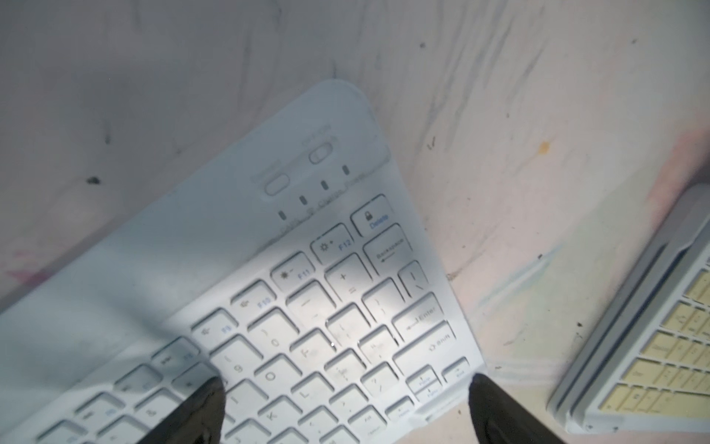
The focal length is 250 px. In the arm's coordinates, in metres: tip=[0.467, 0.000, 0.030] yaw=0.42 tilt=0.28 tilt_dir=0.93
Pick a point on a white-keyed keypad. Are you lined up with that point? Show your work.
White-keyed keypad: at (307, 307)
Where the gripper would land: (341, 353)
Gap right in the image ≈ -0.012 m
Gap up in the image ≈ 0.024 m
Image right, in the arm's axes = (cos(yaw), sin(yaw)) = (cos(0.42), sin(0.42)) = (0.913, 0.408)
Image up, in the arm's axes = (-sin(yaw), cos(yaw)) = (-0.408, 0.913)
Move = gap right × image right + gap up × image up = -0.012 × (0.913, 0.408) + 0.024 × (-0.408, 0.913) = (-0.021, 0.017) m
Goal = tip + move = (0.467, 0.000) + (-0.021, 0.017) = (0.446, 0.017) m
Length of the move = √((-0.021)² + 0.017²) = 0.027 m
Lined up (within 0.02 m)? 0.027 ≥ 0.02, so no
